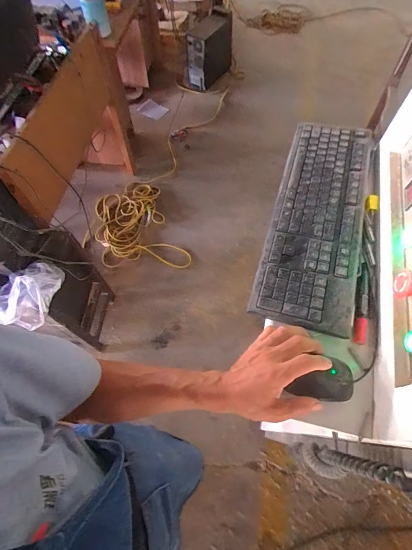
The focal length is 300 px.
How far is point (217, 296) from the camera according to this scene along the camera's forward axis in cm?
164.3

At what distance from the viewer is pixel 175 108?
2.267 metres

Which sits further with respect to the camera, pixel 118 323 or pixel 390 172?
pixel 118 323

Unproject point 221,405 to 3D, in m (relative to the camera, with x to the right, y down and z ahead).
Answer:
(0.020, 0.175, 0.407)

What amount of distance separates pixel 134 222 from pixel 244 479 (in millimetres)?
1432

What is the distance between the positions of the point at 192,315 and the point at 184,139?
1.355 metres

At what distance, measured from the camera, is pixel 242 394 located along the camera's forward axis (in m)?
0.401

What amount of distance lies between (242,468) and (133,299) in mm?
943

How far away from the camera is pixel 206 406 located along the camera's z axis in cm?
41.1

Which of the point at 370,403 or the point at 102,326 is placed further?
the point at 102,326

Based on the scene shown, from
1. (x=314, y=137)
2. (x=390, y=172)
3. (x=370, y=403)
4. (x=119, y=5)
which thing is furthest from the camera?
(x=119, y=5)

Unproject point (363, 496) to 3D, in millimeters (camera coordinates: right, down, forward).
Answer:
(628, 884, 1209)

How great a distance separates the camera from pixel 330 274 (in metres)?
0.480

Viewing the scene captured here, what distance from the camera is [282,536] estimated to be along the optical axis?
3.770 feet

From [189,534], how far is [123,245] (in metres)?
1.393

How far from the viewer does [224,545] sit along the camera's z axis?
1.164 metres

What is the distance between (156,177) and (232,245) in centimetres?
74.0

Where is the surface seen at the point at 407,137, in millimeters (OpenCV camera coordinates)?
(357, -243, 537)

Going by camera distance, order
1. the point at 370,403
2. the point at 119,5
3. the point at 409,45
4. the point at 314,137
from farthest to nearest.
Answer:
the point at 119,5, the point at 409,45, the point at 314,137, the point at 370,403

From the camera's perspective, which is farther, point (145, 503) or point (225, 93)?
point (225, 93)

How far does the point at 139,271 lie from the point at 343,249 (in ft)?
4.490

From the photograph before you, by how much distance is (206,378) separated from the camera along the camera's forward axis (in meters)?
0.435

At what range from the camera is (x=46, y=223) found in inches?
43.15
